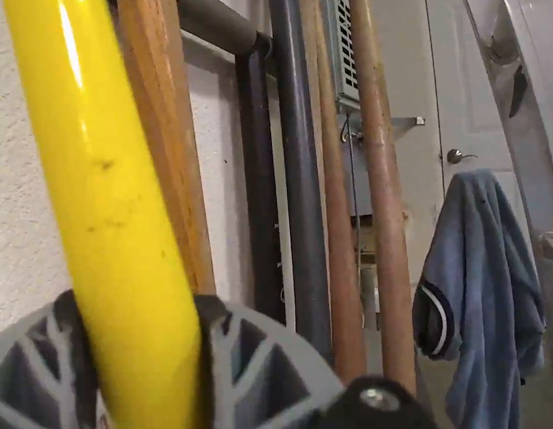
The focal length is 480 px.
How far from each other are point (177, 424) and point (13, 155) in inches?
7.15

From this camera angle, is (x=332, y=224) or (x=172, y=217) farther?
(x=332, y=224)

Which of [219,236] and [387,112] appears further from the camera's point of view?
[387,112]

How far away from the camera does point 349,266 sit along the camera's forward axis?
47.9 cm

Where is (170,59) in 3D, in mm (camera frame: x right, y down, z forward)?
(-54, -85, 252)

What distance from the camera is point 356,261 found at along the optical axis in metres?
0.487

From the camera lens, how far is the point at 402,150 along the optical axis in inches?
107.91

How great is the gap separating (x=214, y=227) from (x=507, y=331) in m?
0.704

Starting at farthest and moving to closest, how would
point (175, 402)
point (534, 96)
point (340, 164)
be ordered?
point (340, 164) > point (534, 96) > point (175, 402)

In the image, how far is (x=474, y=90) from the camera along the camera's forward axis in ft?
8.757

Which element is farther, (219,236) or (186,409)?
(219,236)

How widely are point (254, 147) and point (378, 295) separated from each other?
0.204 m

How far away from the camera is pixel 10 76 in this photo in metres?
0.217

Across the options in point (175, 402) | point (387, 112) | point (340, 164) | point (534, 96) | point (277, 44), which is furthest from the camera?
point (387, 112)

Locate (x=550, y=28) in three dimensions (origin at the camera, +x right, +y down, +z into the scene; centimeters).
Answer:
(22.6, -14.5, 39.4)

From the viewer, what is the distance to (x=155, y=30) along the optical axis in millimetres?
248

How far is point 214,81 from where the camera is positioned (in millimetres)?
443

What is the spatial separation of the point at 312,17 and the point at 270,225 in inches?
8.88

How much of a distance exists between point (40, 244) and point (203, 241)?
0.292ft

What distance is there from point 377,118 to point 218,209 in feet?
0.729

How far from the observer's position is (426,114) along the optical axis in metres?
2.710

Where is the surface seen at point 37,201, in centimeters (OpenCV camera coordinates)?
(-12.5, -0.5, 23.6)

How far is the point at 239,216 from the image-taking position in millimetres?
479
